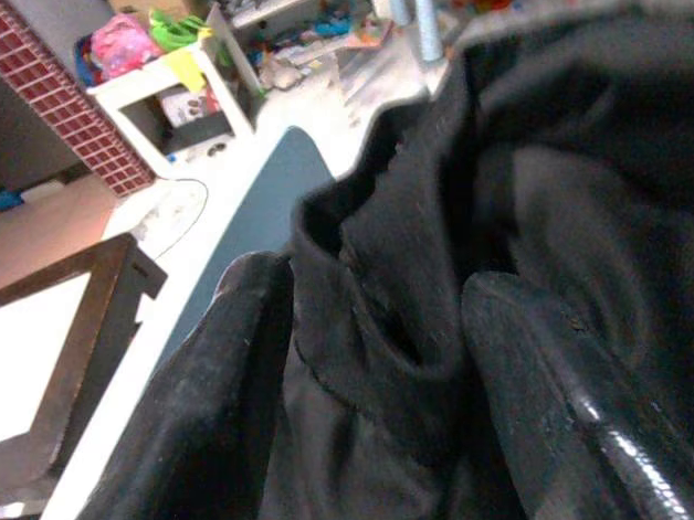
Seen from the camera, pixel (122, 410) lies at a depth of 10 inches.
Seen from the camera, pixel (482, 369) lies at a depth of 3 inches.
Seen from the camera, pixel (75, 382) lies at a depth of 24 inches.
